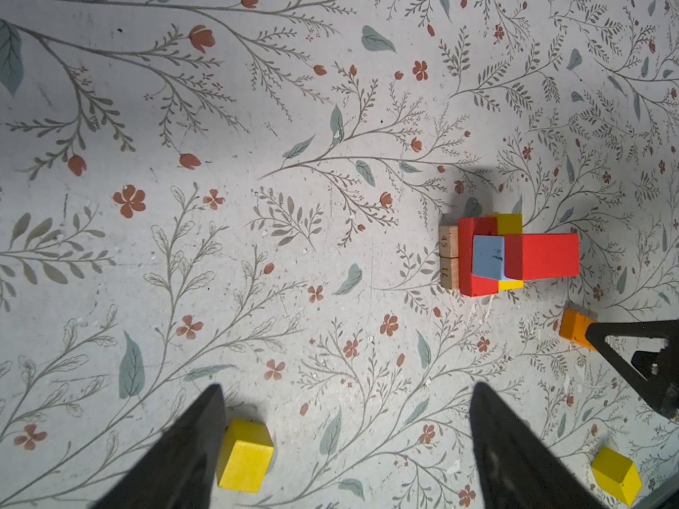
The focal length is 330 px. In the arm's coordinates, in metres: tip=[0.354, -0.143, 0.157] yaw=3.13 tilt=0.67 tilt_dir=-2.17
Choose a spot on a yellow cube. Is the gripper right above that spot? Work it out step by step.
Yellow cube: pixel (245, 456)
Spot straight below the gripper: (257, 310)
Gap right in the image ≈ -0.010 m
Gap up in the image ≈ -0.075 m
Image right, in the arm's axes = (cos(yaw), sin(yaw)) = (cos(3.13), sin(3.13)) = (-1.000, 0.012)
Image up, in the arm's axes = (-sin(yaw), cos(yaw)) = (-0.012, -1.000)
Move = gap right × image right + gap up × image up = -0.010 × (-1.000, 0.012) + (-0.075) × (-0.012, -1.000) = (0.011, 0.075) m
Target = tip + move = (0.354, -0.143) + (0.011, 0.075) = (0.365, -0.068) m
Distance to move = √(0.011² + 0.075²) = 0.076 m
Lined up (within 0.02 m)? 0.076 ≥ 0.02, so no
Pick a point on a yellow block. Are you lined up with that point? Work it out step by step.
Yellow block: pixel (509, 221)
Spot straight below the gripper: (257, 310)
Gap right in the image ≈ 0.204 m
Gap up in the image ≈ 0.057 m
Image right, in the arm's axes = (cos(yaw), sin(yaw)) = (cos(3.13), sin(3.13)) = (-1.000, 0.012)
Image up, in the arm's axes = (-sin(yaw), cos(yaw)) = (-0.012, -1.000)
Move = gap right × image right + gap up × image up = 0.204 × (-1.000, 0.012) + 0.057 × (-0.012, -1.000) = (-0.205, -0.055) m
Target = tip + move = (0.354, -0.143) + (-0.205, -0.055) = (0.149, -0.198) m
Distance to move = √((-0.205)² + (-0.055)²) = 0.212 m
Lined up (within 0.02 m)? 0.212 ≥ 0.02, so no
